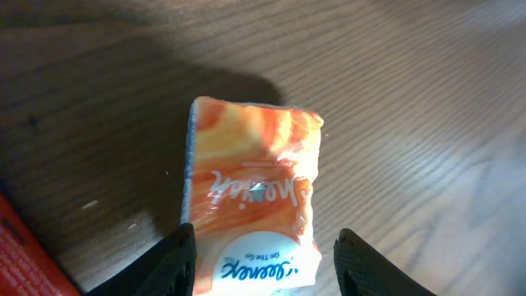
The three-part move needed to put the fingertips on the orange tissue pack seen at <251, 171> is 0.4 cm to the left, 2.1 cm up and 1.5 cm forward.
